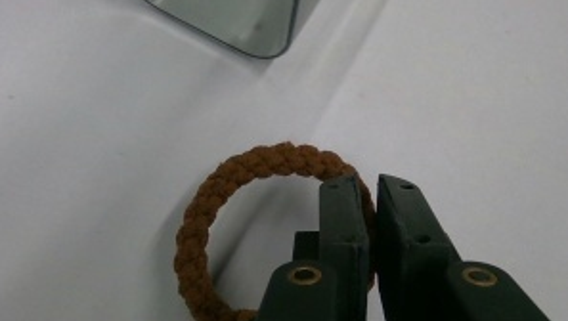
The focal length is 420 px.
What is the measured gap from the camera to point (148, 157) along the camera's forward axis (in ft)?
0.427

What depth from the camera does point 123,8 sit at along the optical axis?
14.7cm

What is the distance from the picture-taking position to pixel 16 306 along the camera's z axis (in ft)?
0.370

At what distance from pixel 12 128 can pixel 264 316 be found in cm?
10.7

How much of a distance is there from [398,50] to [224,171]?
90 mm

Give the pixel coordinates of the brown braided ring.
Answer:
[213,213]

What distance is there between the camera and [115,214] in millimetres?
123

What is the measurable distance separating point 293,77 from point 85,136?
68 mm

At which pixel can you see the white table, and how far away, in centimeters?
(544, 98), 15.5 centimeters

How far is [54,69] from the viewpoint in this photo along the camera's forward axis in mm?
137

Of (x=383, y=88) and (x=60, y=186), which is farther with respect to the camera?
(x=383, y=88)

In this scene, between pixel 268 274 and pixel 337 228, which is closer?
pixel 337 228

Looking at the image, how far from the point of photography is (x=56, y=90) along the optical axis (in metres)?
0.135

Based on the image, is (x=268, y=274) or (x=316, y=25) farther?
(x=316, y=25)

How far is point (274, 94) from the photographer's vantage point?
0.143 metres

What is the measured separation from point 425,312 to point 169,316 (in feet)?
0.234

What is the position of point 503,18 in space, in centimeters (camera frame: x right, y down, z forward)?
(9.2, -6.0, 16.7)

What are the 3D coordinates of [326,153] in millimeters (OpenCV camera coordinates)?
(11, -2, 107)

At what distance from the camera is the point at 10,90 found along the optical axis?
133 millimetres
